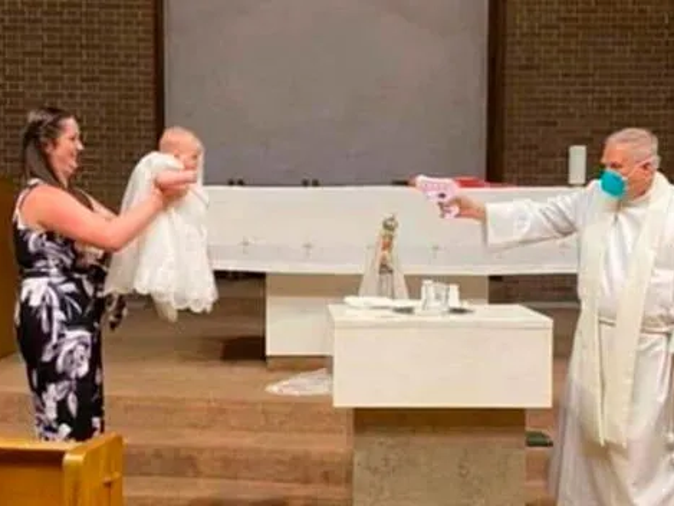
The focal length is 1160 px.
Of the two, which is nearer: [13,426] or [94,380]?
[94,380]

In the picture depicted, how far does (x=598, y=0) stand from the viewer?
8.53m

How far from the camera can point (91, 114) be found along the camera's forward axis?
338 inches

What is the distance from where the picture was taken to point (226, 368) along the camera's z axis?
5373mm

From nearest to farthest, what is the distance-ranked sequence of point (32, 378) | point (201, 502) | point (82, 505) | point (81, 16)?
point (82, 505) < point (32, 378) < point (201, 502) < point (81, 16)

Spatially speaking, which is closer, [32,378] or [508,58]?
[32,378]

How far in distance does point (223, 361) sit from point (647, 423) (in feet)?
8.74

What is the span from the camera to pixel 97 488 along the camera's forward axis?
201 cm

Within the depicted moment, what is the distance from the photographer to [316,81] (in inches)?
348

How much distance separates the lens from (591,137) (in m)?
8.56

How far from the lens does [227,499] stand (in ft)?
13.1

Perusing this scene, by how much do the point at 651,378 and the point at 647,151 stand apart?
2.12 ft

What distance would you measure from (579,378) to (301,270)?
5.80 ft

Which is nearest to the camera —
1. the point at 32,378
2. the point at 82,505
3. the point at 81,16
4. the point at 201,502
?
the point at 82,505

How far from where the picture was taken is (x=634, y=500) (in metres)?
3.35

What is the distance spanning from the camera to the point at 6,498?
203 centimetres

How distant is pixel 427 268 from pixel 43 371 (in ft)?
8.03

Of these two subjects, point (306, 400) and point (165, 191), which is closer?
point (165, 191)

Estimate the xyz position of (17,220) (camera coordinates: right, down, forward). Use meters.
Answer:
(-0.79, -0.08, 2.83)

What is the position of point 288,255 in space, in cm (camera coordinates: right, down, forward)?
(-21, 1, 501)

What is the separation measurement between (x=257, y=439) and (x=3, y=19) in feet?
17.0

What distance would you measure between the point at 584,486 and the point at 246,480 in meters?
1.30

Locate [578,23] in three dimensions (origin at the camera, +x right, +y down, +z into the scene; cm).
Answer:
(177, -168, 854)
